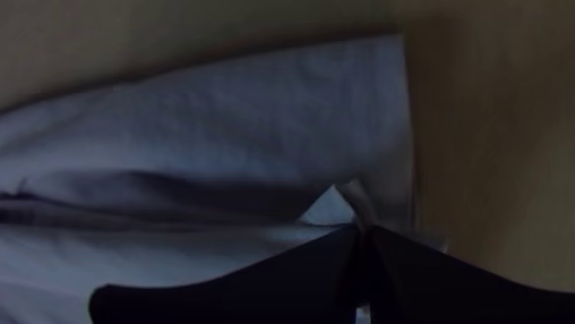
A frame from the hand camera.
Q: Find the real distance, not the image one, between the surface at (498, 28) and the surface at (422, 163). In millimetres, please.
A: 64 mm.
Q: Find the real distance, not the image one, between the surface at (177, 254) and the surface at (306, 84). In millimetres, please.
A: 81 mm.
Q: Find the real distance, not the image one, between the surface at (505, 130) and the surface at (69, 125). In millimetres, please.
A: 184 mm.
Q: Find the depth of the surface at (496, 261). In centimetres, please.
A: 13.6 cm.
